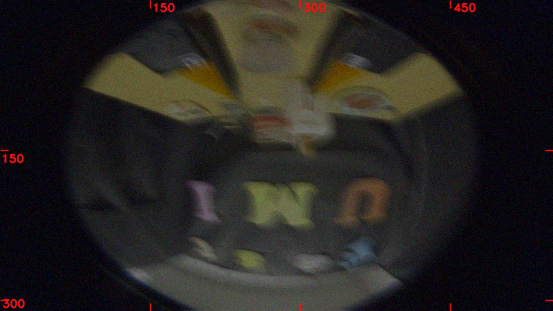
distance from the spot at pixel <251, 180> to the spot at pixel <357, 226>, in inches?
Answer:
27.1
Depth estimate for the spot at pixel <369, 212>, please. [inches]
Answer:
22.9
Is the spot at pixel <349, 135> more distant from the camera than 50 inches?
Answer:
No.
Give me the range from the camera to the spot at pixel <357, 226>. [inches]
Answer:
23.4
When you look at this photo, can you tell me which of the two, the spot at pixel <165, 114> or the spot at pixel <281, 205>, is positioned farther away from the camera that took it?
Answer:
spot at pixel <281, 205>
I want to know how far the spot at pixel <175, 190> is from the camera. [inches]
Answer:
31.0
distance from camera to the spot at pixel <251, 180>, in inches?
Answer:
27.1
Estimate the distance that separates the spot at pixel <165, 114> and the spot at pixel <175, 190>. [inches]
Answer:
24.8
